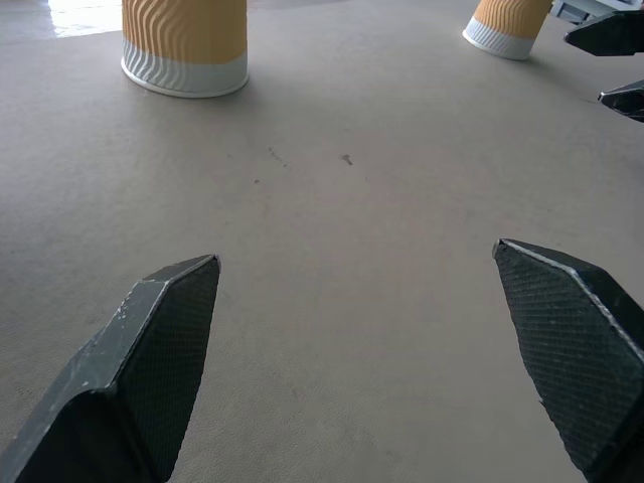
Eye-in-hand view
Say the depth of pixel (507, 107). 307 mm
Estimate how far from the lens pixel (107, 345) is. 62 mm
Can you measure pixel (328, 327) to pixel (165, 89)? 164 mm
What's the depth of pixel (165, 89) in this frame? 216 mm
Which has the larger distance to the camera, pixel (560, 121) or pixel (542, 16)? pixel (542, 16)
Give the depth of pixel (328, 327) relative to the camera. 137 mm
